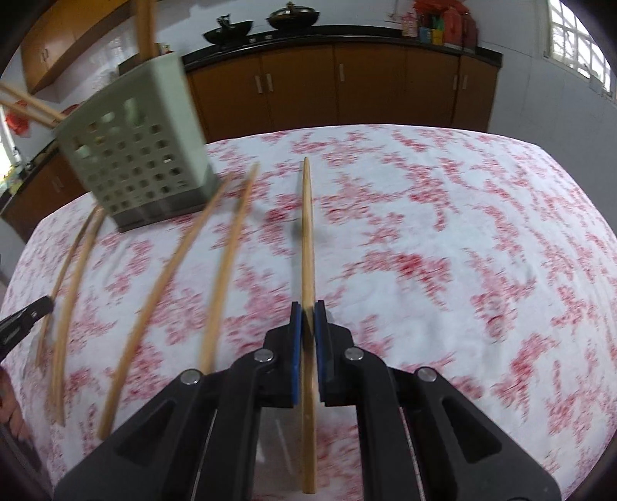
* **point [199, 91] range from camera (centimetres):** 98.4
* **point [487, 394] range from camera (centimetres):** 8.6
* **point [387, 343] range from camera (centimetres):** 11.7
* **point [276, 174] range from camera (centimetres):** 22.9
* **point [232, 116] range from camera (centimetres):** 114.5
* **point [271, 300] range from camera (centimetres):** 14.2
